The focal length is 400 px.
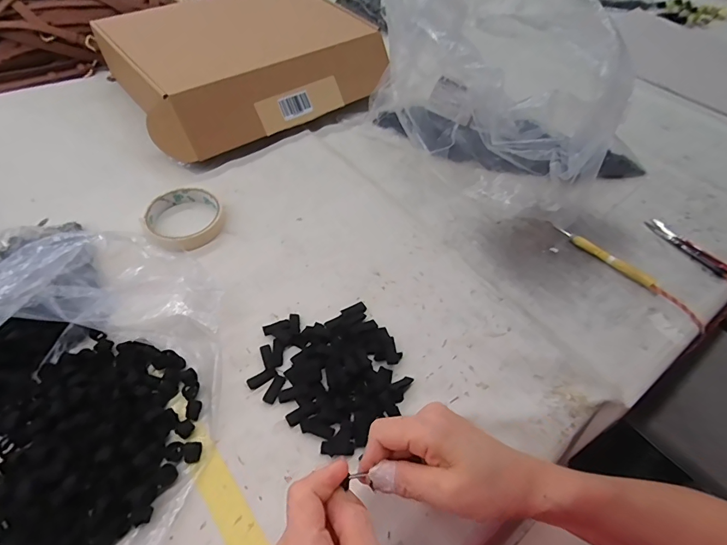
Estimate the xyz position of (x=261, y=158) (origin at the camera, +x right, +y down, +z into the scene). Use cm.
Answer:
(-14.1, -15.8, 54.7)

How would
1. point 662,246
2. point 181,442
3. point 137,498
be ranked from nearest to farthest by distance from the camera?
point 137,498 < point 181,442 < point 662,246

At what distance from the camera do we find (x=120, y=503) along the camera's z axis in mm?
274

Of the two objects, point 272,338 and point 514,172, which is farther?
point 514,172

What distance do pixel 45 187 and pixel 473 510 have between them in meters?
0.579

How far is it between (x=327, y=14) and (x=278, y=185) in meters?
0.348

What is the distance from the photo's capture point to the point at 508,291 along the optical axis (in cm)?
44.5

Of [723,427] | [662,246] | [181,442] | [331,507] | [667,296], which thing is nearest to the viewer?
[331,507]

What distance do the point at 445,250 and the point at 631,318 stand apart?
0.687 feet

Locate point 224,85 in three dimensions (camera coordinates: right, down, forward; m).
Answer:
(-0.181, -0.243, 0.513)

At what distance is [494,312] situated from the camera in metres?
0.420

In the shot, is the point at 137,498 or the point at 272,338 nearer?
the point at 137,498

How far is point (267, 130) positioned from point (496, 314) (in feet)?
1.272

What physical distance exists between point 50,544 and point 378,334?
0.281m

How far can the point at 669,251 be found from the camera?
0.517 metres

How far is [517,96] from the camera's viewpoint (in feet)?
2.079

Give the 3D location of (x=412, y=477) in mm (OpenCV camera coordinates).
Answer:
(29, 125, 245)

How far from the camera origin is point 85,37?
2.104 feet

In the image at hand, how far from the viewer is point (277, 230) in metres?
0.465

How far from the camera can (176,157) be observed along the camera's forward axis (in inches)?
20.43

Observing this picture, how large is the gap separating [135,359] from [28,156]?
0.374m

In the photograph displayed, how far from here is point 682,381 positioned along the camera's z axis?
69.7cm

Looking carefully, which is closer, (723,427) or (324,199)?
(324,199)
